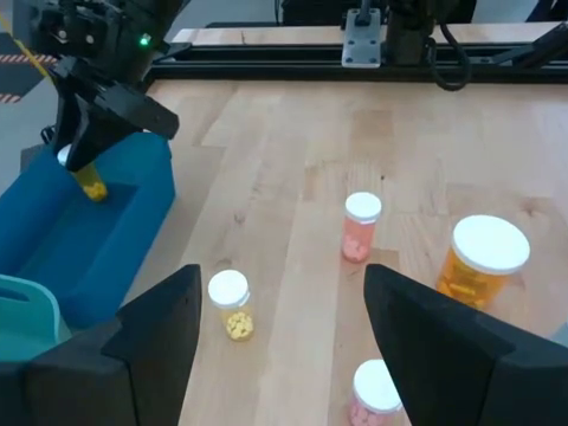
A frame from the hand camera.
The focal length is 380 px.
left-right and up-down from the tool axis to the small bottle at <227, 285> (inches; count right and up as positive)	(-1, -3)
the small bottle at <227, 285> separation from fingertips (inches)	6
